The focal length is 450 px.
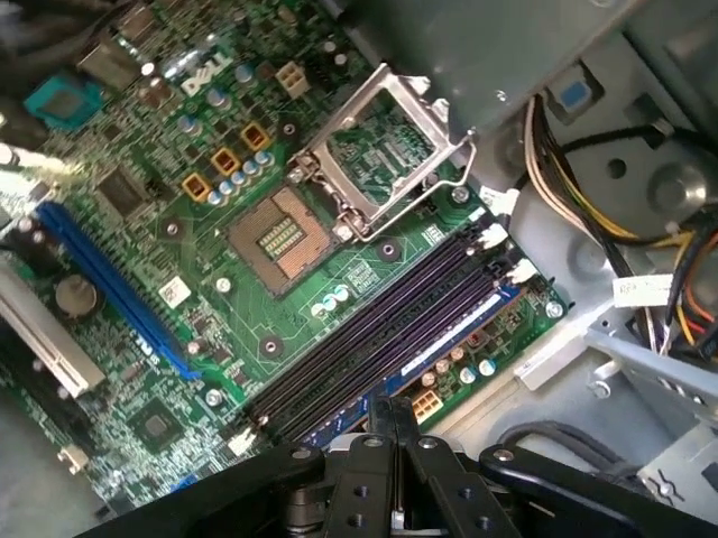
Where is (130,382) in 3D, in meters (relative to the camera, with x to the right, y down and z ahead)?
(-0.116, 0.055, 0.222)

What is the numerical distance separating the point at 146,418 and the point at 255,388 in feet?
0.190

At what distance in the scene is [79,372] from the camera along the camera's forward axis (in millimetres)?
208

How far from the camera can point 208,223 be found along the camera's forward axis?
0.216m

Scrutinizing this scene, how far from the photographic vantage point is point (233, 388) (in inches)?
8.69

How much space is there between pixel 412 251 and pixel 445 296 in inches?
1.06

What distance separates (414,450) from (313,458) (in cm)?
2.5

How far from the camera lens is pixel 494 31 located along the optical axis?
4.85 inches

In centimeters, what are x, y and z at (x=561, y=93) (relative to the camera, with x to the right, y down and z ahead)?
(10.0, -8.9, 21.7)

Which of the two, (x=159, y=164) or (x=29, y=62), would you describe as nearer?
(x=29, y=62)

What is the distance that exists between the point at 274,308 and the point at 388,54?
133mm

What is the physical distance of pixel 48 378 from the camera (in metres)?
0.213

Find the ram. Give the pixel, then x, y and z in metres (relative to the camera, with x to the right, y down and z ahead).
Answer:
(444,346), at (0.036, 0.031, 0.190)

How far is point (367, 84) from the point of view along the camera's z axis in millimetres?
189

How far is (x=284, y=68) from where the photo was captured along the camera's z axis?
198mm

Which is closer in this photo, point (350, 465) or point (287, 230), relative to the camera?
point (350, 465)

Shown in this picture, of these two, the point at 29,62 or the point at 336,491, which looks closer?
the point at 336,491

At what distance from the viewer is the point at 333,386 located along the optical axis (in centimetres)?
21.3
